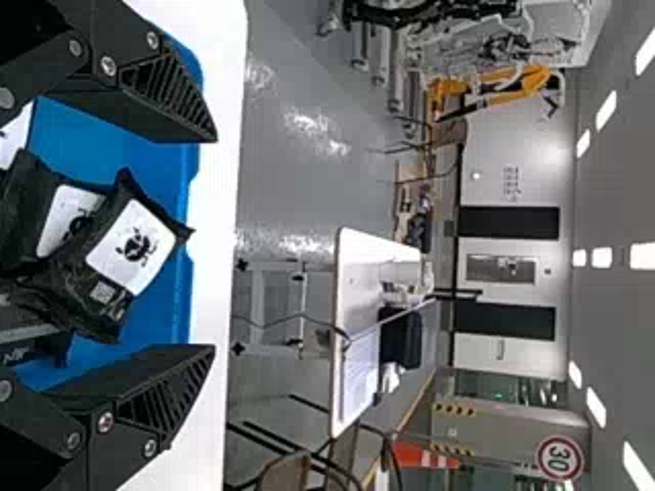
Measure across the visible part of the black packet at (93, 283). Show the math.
True span ≈ 12.2 cm
Edges: (56, 323), (162, 209)
Span in pixels = sqrt((162 - 56)^2 + (323 - 209)^2) = 156 px
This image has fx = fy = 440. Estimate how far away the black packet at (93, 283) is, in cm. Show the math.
Distance from the camera = focal length * true span / span in pixels = 440 * 12.2 / 156 = 34.4 cm
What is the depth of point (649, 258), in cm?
475.8
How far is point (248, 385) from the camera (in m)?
2.11
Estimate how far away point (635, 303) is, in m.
5.14
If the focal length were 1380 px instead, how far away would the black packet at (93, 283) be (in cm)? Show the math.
Distance from the camera = focal length * true span / span in pixels = 1380 * 12.2 / 156 = 107.9 cm
